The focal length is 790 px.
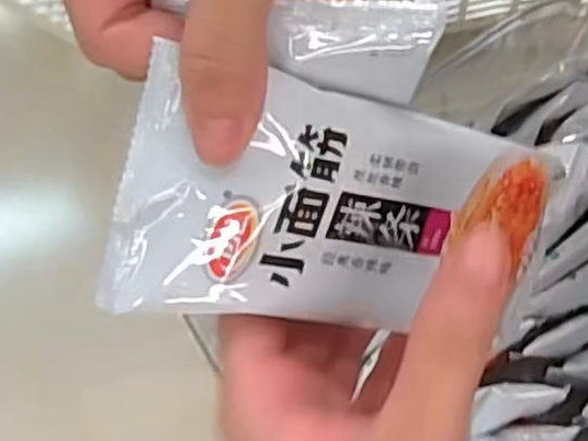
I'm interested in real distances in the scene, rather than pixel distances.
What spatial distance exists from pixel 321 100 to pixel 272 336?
0.226 ft

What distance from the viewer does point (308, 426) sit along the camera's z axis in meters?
0.202

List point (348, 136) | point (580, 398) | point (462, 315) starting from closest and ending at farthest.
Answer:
point (462, 315) < point (348, 136) < point (580, 398)

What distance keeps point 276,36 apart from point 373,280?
75 mm

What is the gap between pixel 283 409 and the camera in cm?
20.6

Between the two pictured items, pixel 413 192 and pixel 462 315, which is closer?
pixel 462 315

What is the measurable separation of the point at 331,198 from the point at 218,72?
0.050 m

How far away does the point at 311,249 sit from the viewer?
216mm

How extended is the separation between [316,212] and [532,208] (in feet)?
0.232

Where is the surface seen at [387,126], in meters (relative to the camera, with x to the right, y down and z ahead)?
(0.025, -0.025, 0.211)

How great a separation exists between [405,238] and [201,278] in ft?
0.195

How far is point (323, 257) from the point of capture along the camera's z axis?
218mm

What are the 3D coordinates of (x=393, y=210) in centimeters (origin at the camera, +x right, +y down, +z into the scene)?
(2.8, -0.3, 21.9)

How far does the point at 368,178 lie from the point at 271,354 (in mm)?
56

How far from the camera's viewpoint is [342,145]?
0.206m

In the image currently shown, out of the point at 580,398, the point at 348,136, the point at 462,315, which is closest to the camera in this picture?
the point at 462,315

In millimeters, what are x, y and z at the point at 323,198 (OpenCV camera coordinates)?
(8, -6, 209)

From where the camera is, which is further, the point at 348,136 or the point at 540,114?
the point at 540,114

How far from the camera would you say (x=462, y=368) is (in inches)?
7.22

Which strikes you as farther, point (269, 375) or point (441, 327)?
point (269, 375)

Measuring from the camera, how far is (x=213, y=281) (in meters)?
0.210

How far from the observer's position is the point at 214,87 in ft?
0.594

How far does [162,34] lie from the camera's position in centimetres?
19.1
